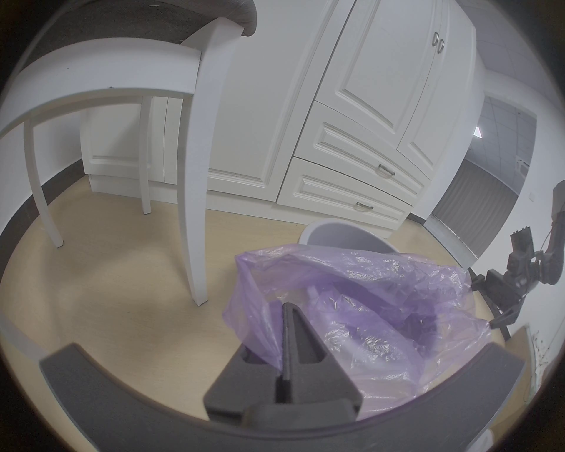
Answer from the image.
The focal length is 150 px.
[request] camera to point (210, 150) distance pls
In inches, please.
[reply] Looks like 5.0in.
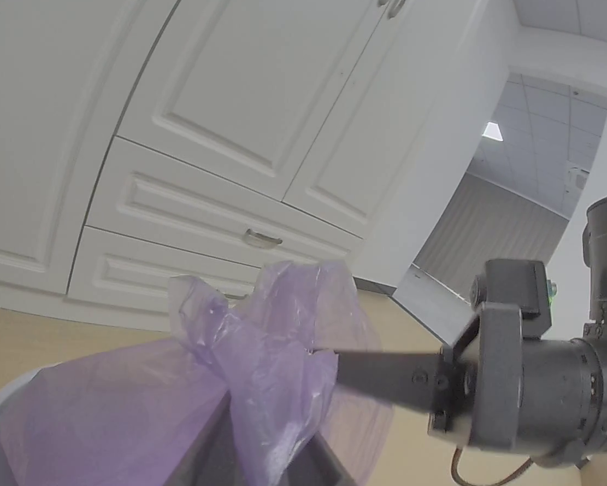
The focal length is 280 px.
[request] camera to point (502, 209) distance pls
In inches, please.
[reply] Looks like 229.4in.
